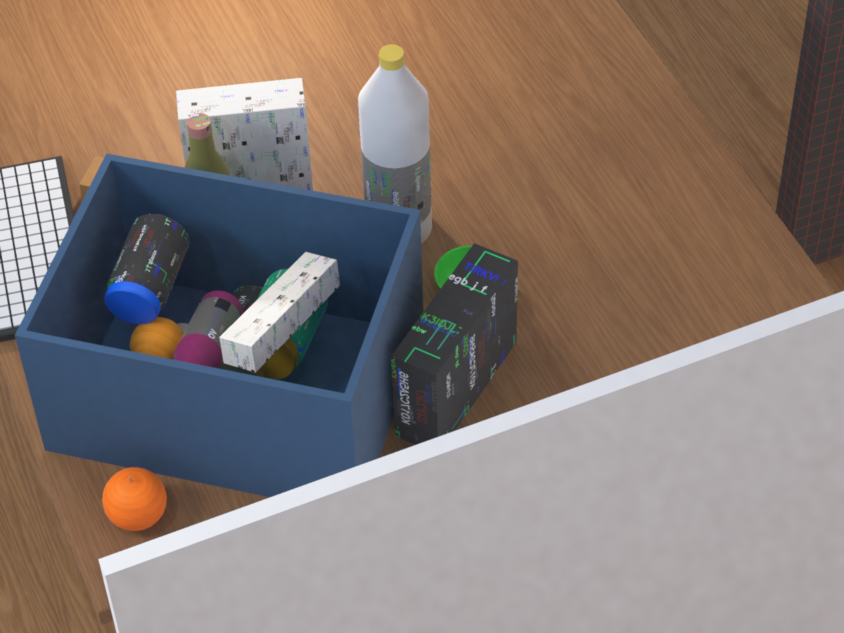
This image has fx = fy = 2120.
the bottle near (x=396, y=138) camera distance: 2.63 metres
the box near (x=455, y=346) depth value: 2.48 metres
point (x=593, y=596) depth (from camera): 2.38 metres
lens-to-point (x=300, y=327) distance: 2.55 metres
